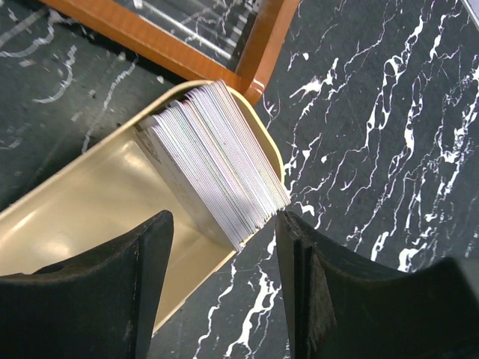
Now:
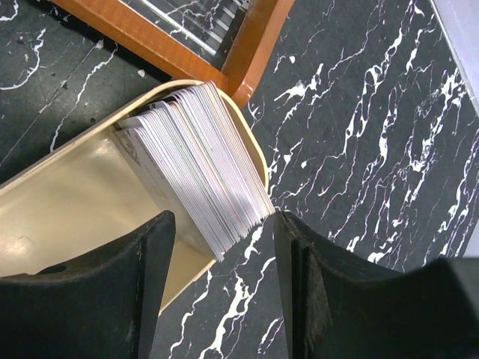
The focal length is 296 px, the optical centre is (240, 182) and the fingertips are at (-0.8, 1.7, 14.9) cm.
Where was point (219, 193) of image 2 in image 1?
[234, 185]
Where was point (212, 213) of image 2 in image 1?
[229, 205]
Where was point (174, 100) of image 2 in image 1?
[187, 99]
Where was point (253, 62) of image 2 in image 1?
[262, 59]
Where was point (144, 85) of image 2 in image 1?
[162, 90]
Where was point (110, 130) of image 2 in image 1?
[133, 132]
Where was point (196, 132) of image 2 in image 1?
[209, 127]
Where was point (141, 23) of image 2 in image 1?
[157, 33]
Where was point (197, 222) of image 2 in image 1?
[215, 214]
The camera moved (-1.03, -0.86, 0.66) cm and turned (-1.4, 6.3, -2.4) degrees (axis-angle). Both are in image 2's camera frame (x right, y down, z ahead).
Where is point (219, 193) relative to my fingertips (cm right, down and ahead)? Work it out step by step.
Match in image 1: (234, 185)
Lens distortion: small
Corrected for the turn = (234, 185) rotated by (1.4, -6.3, 2.4) degrees = (201, 177)
Parallax in x = 201 - 219 = -18 px
Pixels from centre = 201 - 240 = -39 px
Depth = (focal length * move right - pixels from centre * move ahead) / parallax = (296 * (-1.03) - (-39) * 0.66) / (-18) = (-304.88 - (-25.74)) / (-18) = -279.14 / (-18) = 15.5 cm
Right of the camera = (x - centre x) * depth / focal length = (219 - 240) * 15.5 / 296 = -1.1 cm
Down from the camera = (y - centre y) * depth / focal length = (193 - 182) * 15.5 / 296 = 0.6 cm
From the fingertips = (right, down, depth) - fingertips = (-1.1, 0.6, 15.5) - (-0.8, 1.7, 14.9) = (-0.3, -1.1, 0.6) cm
Between the fingers? maybe
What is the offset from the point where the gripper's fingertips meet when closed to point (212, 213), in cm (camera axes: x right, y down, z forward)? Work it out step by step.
Match in image 1: (229, 205)
Lens distortion: small
Corrected for the turn = (229, 205) rotated by (1.4, -6.3, 2.4) degrees = (195, 197)
Parallax in x = 195 - 212 = -17 px
Pixels from centre = 195 - 240 = -45 px
Depth = (focal length * move right - pixels from centre * move ahead) / parallax = (296 * (-1.03) - (-45) * 0.66) / (-17) = (-304.88 - (-29.7)) / (-17) = -275.18 / (-17) = 16.2 cm
Right of the camera = (x - centre x) * depth / focal length = (212 - 240) * 16.2 / 296 = -1.5 cm
Down from the camera = (y - centre y) * depth / focal length = (213 - 182) * 16.2 / 296 = 1.7 cm
From the fingertips = (right, down, depth) - fingertips = (-1.5, 1.7, 16.2) - (-0.8, 1.7, 14.9) = (-0.7, 0.0, 1.3) cm
Between the fingers? maybe
